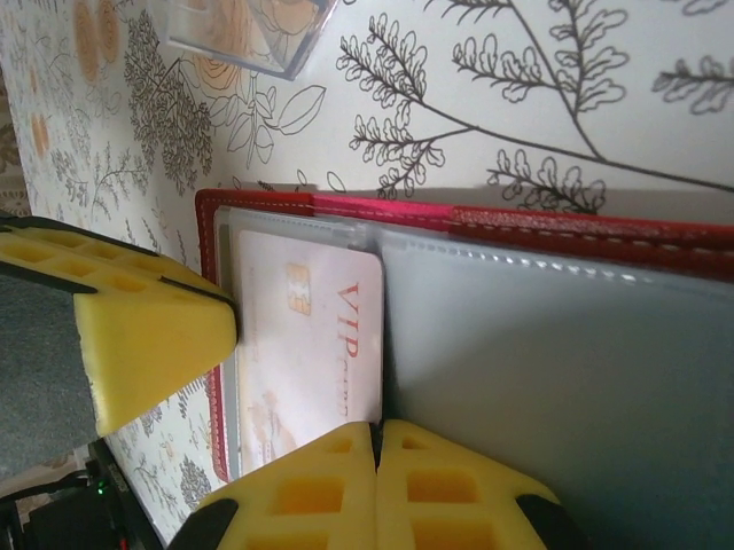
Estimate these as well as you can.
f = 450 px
more distant: the spot at pixel x=44, y=225 or the spot at pixel x=340, y=29 ... the spot at pixel x=44, y=225
how much farther the spot at pixel x=116, y=375 is than the spot at pixel x=282, y=497 ... 36 mm
depth reading for the spot at pixel x=446, y=229 ... 77 mm
larger camera distance the spot at pixel x=575, y=288 or the spot at pixel x=115, y=210 ... the spot at pixel x=115, y=210
range the spot at pixel x=115, y=210 to the spot at pixel x=575, y=288 ... 250 mm
